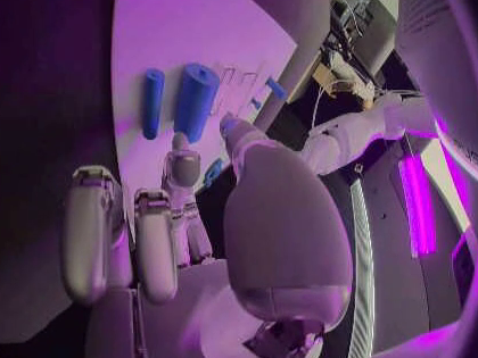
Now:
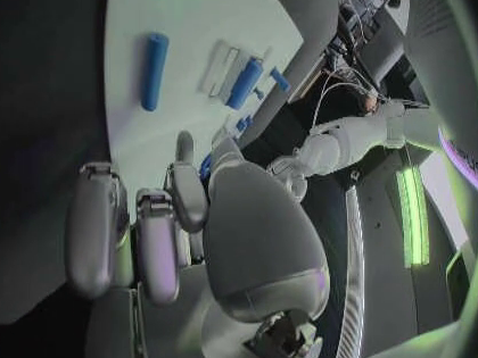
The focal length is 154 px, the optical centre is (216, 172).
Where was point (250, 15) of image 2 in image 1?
[242, 34]
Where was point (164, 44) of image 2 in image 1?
[160, 79]
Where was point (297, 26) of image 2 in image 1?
[289, 34]
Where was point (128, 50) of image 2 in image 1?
[130, 87]
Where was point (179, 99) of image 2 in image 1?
hidden
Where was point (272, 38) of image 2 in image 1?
[265, 50]
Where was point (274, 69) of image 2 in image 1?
[270, 78]
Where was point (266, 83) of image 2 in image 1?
[263, 93]
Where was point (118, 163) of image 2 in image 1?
[127, 186]
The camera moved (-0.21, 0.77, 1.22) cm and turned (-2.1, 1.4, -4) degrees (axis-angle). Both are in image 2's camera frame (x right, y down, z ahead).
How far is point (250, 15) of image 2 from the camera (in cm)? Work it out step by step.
Same point in image 1: (242, 34)
Lens distortion: too large to triangulate
Estimated depth ~ 13.2 cm
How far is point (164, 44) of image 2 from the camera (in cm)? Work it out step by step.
Same point in image 1: (160, 79)
Lens distortion: too large to triangulate
Estimated depth ~ 8.3 cm
